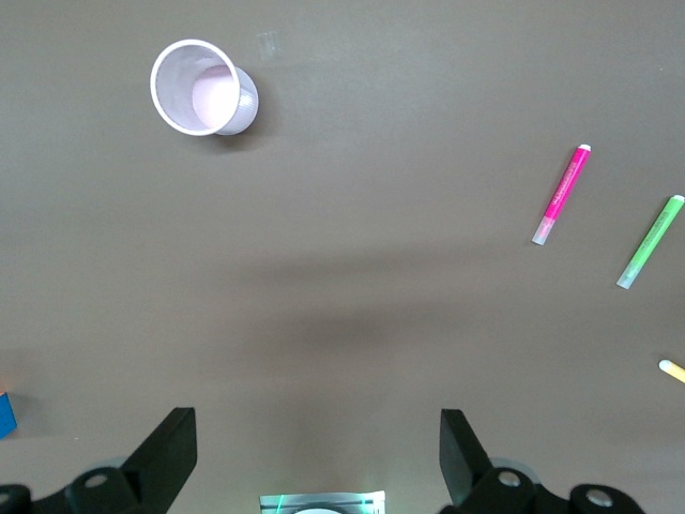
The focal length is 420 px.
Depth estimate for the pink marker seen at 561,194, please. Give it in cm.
51.5 cm
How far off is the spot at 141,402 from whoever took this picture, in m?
0.609 m
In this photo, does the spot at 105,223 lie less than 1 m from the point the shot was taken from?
yes
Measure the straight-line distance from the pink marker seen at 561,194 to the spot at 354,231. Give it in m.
0.263 m
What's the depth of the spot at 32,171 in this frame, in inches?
20.7 in
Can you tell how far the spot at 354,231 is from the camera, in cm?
54.0 cm
